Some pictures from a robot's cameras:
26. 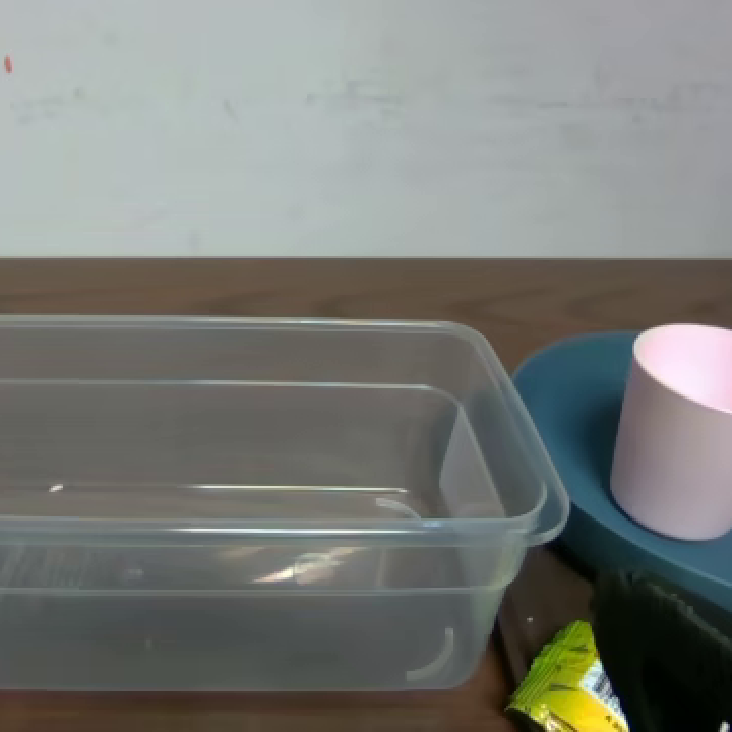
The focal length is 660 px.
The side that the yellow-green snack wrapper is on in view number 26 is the right.
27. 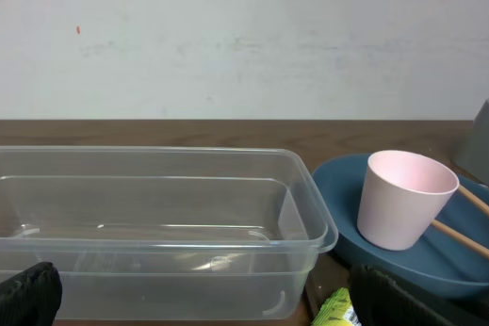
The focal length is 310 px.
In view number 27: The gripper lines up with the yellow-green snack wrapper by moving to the right.
